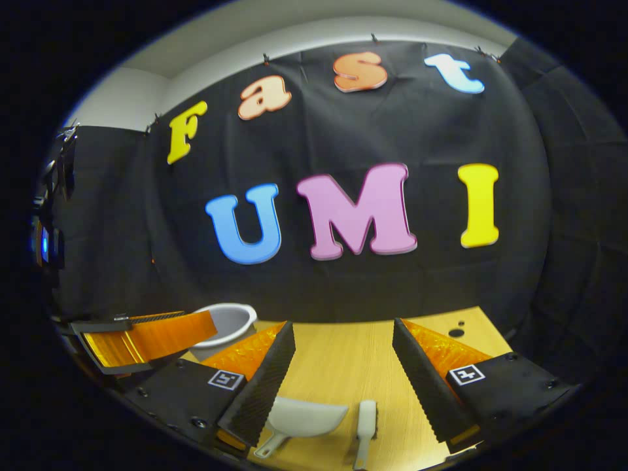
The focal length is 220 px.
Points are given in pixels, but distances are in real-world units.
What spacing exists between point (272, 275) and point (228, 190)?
40.0 centimetres

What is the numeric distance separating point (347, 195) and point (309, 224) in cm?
16.0

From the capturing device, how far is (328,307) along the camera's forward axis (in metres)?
0.739

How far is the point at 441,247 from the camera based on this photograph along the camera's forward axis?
1.892 feet

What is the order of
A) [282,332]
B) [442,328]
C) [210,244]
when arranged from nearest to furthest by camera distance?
[282,332], [442,328], [210,244]

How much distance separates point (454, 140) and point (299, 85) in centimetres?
58.2

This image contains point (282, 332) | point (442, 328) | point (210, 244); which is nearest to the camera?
point (282, 332)

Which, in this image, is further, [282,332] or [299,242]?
[299,242]

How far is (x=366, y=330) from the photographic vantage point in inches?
26.52

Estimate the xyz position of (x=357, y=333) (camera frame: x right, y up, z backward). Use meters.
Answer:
(0.150, -0.401, -0.668)

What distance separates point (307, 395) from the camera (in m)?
0.389

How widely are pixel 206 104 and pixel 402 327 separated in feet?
3.621

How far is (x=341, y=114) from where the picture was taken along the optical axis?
0.566 meters

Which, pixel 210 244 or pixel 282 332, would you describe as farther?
pixel 210 244

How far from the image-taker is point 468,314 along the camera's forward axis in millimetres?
582

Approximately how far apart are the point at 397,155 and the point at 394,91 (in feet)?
0.893

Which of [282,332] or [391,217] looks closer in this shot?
[282,332]

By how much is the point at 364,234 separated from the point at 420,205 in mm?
206

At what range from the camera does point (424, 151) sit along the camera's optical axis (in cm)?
52.1

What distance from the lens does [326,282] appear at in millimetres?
714

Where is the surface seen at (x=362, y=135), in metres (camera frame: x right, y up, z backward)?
(0.140, 0.351, -0.565)

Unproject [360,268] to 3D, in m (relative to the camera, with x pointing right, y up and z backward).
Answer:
(0.153, -0.123, -0.666)

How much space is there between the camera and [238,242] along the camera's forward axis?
76.7 cm
